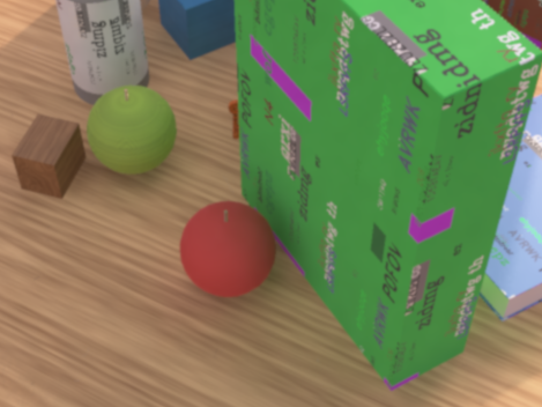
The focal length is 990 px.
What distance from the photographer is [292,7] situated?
0.563 m

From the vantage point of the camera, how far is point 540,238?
718 mm

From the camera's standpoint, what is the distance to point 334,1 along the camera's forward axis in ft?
1.697

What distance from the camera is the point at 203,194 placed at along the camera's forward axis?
30.77 inches

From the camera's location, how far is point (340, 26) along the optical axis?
522 millimetres

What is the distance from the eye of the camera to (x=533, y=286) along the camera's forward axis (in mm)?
692

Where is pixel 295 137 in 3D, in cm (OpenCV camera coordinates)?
(1.5, -4.3, 63.7)

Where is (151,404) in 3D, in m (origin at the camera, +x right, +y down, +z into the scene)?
(-0.080, 0.135, 0.663)

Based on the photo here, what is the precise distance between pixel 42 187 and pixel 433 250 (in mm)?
348

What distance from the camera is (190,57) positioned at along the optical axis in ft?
2.882

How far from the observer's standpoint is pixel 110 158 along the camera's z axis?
29.94 inches
